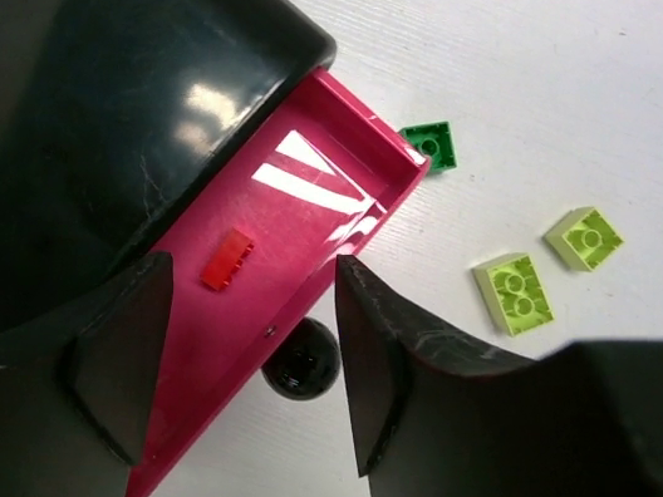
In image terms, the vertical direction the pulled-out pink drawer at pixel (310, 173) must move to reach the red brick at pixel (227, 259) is down.
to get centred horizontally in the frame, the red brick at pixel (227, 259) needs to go right.
